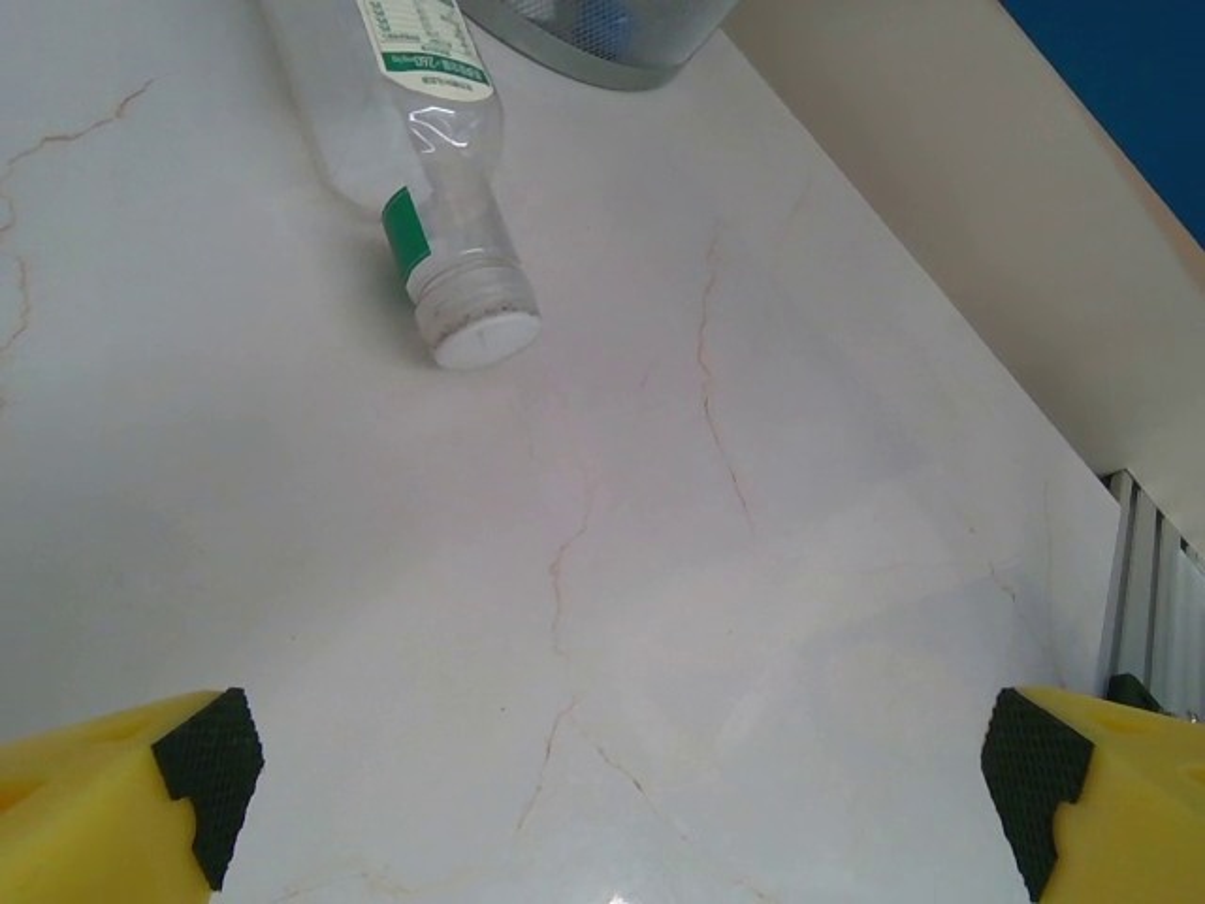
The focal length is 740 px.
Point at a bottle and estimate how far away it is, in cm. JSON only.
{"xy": [396, 95], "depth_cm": 23.8}
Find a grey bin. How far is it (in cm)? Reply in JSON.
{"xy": [626, 46], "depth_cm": 39.3}
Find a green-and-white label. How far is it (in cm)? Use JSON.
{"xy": [420, 36], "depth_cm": 24.7}
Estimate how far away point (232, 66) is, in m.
0.280
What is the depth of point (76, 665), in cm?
17.6
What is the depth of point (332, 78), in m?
0.258
